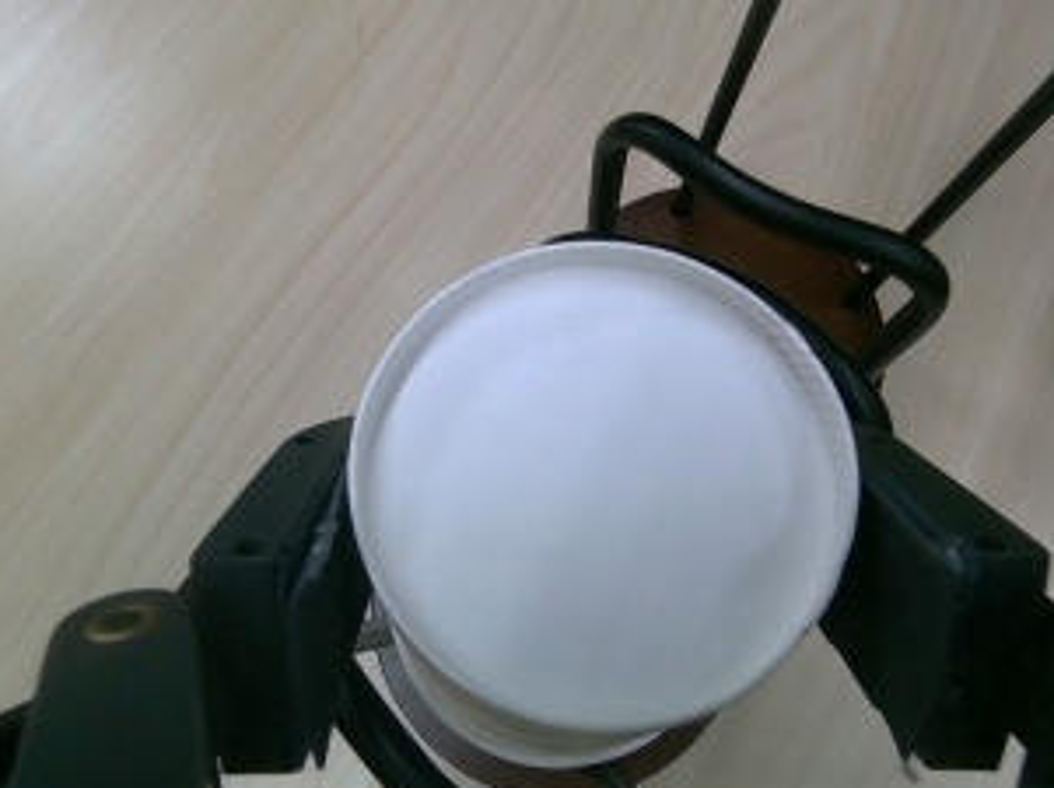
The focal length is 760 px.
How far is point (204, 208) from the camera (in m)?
0.270
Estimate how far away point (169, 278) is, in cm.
26.1
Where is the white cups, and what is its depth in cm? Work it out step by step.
Pixel: (604, 509)
Edge pixels: (373, 583), (838, 397)
Apparent size = √((838 − 373)² + (583 − 397)²) = 501 px
Actual size ≈ 5.3 cm
Distance = focal length × actual size / apparent size = 760 × 5.3 / 501 = 8.0 cm
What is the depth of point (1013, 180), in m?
0.275
